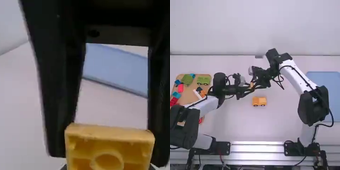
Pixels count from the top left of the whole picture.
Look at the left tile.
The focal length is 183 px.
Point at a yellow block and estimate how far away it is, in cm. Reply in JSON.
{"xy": [109, 152], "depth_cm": 6.6}
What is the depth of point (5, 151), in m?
0.301
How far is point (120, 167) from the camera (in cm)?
7.0
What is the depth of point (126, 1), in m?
0.092
